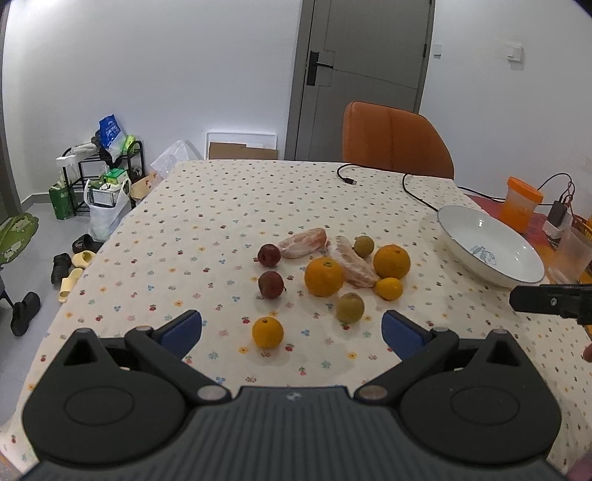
**Question:** camera to the orange lidded cup near x=520, y=204 distance pls
Give it in millimeters.
**Answer:** 456

**Question:** Can you measure the spot at x=144, y=316 to the small orange near x=268, y=332? Give it in millimeters.
**Answer:** 117

**Question:** What is the depth value of the spot at x=522, y=195? Give it in millimeters.
**Answer:** 442

